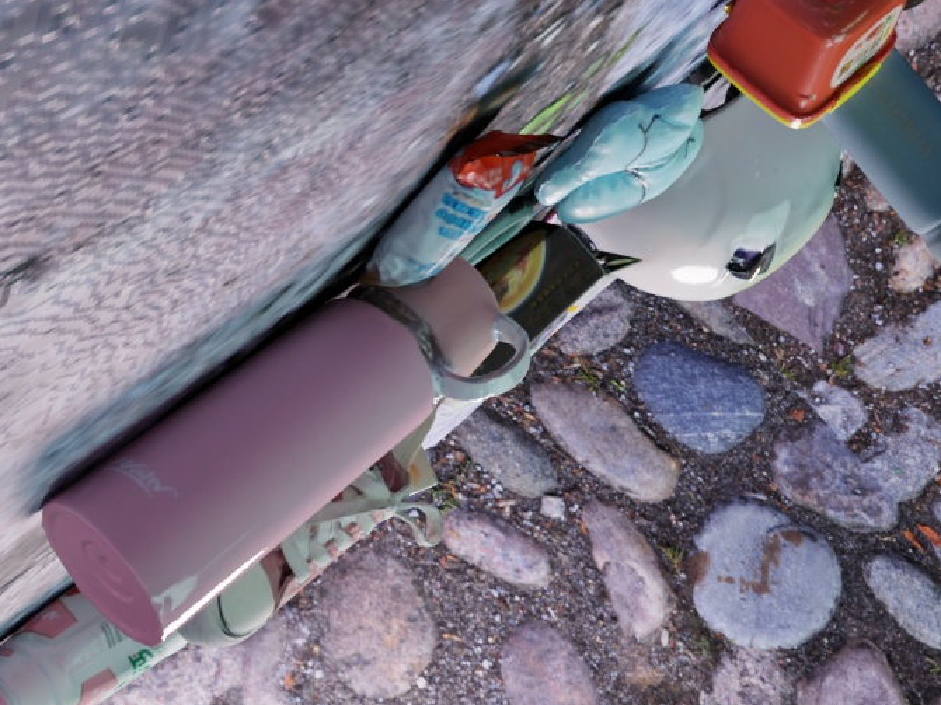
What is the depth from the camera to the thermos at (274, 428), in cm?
51.0
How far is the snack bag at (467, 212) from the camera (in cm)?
49.0
